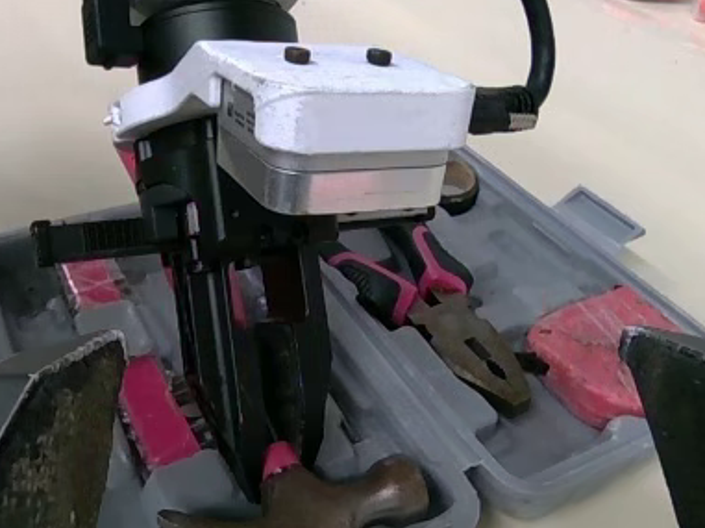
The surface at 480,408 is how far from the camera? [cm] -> 24.3 cm
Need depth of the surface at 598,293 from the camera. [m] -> 0.305 m
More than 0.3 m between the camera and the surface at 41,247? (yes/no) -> no
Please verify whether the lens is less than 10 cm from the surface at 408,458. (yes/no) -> no
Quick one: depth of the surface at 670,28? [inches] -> 25.0 in
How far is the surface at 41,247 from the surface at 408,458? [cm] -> 12.4 cm
